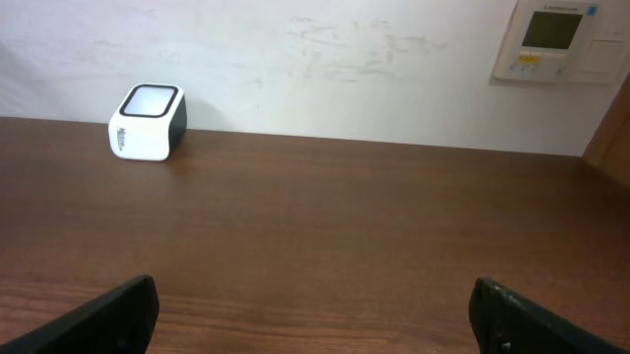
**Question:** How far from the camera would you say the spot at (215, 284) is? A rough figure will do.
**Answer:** 12 inches

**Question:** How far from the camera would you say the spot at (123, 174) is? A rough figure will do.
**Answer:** 18 inches

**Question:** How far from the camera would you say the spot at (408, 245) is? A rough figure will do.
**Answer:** 15 inches

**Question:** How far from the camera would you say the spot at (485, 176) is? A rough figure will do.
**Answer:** 21 inches

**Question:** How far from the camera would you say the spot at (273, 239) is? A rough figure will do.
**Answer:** 14 inches

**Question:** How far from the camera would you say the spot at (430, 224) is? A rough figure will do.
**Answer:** 16 inches

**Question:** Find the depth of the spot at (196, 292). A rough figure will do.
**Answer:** 11 inches

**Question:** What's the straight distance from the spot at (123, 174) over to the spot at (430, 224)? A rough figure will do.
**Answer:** 17 inches

